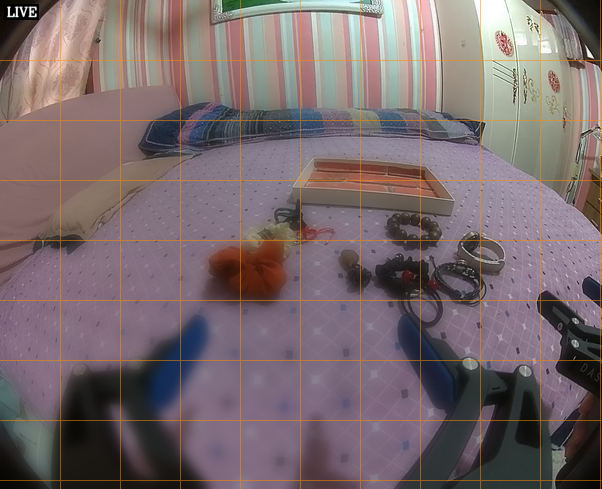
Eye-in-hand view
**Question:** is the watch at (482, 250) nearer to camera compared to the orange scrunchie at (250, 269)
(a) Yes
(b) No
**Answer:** b

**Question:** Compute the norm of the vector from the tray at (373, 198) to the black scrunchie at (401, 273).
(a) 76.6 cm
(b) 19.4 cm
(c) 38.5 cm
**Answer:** b

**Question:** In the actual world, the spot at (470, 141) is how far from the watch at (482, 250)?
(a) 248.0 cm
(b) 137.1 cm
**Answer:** b

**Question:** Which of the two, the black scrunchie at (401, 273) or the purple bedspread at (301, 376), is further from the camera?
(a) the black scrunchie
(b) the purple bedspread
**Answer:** a

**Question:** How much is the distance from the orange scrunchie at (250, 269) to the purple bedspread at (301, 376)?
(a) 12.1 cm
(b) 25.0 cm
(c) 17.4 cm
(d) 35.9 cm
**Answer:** a

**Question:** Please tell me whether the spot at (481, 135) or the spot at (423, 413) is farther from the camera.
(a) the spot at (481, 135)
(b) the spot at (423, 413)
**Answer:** a

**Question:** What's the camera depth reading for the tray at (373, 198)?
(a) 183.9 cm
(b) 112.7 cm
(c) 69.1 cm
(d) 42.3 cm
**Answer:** d

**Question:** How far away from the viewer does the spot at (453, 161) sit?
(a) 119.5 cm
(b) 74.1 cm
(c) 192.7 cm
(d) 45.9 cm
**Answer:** b

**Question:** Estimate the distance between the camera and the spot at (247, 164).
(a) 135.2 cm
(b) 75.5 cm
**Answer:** b

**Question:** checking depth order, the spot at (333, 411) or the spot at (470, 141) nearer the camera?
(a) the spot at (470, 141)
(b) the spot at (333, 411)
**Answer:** b

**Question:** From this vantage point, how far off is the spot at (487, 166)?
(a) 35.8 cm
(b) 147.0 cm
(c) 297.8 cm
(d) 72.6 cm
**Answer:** d

